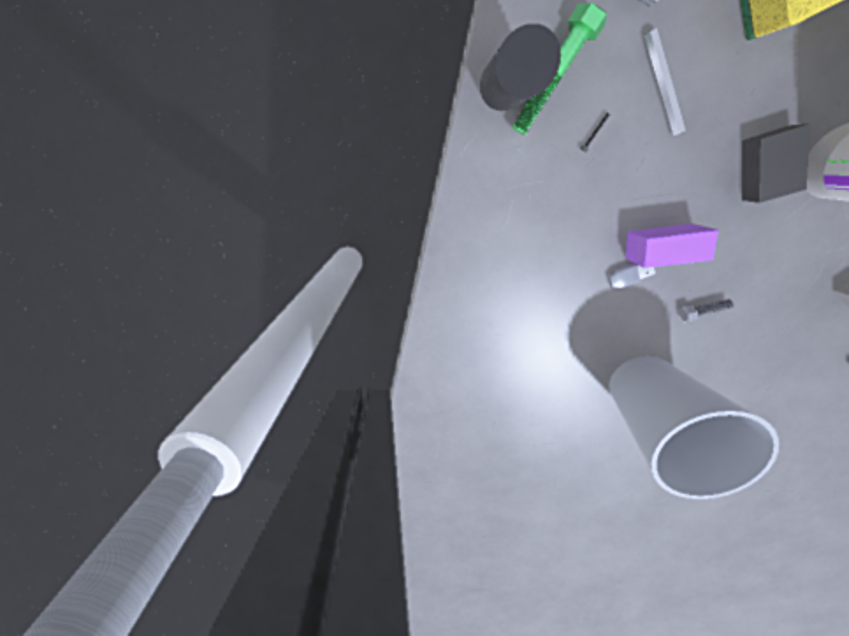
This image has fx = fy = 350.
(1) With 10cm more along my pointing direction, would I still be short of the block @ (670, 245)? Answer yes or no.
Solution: Yes.
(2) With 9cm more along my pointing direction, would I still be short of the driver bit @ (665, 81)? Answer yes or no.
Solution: Yes.
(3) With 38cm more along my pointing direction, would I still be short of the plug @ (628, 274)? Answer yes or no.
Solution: No.
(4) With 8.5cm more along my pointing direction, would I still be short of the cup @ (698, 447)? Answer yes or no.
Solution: Yes.
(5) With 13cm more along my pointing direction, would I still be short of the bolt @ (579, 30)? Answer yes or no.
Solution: Yes.
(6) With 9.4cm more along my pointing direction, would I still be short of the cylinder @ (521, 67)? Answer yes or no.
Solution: Yes.
